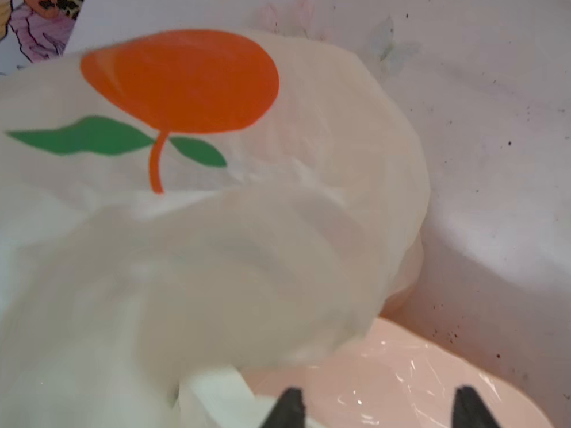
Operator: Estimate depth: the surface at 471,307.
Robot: about 25 centimeters
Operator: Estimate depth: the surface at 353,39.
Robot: about 31 centimeters
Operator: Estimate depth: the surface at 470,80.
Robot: about 25 centimeters
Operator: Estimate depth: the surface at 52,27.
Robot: about 57 centimeters
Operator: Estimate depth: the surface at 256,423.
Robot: about 11 centimeters
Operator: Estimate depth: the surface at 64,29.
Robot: about 58 centimeters
